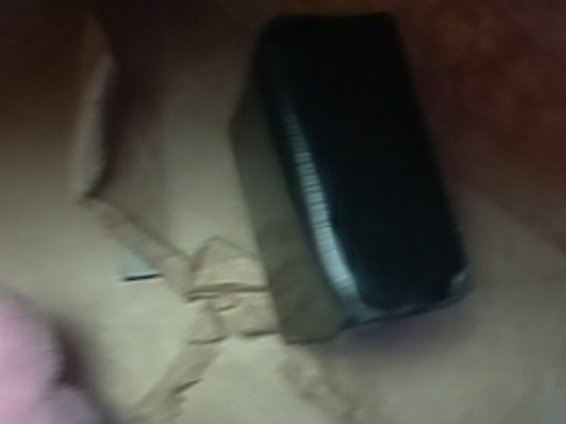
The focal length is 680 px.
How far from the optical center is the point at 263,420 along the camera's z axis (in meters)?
0.130

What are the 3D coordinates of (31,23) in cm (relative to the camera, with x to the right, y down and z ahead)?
(-5.4, -4.1, 14.8)

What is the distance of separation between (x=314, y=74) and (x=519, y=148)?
0.186ft

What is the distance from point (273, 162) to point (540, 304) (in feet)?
0.220

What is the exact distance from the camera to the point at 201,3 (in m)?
0.150

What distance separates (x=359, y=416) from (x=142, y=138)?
0.236 ft

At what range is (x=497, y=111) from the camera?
0.447 ft

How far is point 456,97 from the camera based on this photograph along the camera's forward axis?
13.8 cm

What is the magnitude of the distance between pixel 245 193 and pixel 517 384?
2.58 inches

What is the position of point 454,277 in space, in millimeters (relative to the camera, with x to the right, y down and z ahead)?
(25, 9, 96)

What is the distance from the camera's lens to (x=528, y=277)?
5.31 inches

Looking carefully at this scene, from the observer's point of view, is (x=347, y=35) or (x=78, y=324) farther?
(x=78, y=324)

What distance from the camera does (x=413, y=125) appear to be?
0.101 m

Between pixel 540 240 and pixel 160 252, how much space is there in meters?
0.078

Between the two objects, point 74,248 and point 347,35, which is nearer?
point 347,35

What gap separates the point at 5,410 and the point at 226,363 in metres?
0.042

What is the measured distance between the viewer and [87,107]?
0.410 feet

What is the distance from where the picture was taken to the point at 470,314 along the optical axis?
13.4 cm

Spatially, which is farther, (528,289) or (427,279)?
(528,289)

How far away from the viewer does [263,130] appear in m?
0.105

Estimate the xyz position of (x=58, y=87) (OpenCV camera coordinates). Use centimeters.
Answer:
(-4.8, -2.7, 14.8)
